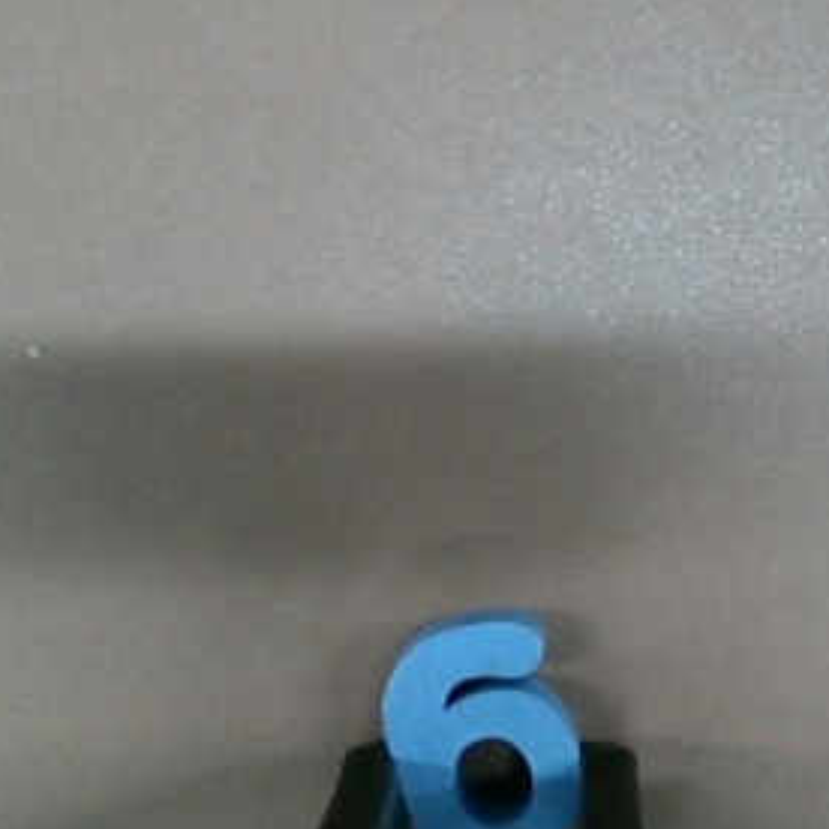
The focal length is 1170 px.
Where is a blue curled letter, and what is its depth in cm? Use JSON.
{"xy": [464, 689], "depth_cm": 15.2}
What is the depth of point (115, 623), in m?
0.153
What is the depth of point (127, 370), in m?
0.152
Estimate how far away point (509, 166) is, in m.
0.153
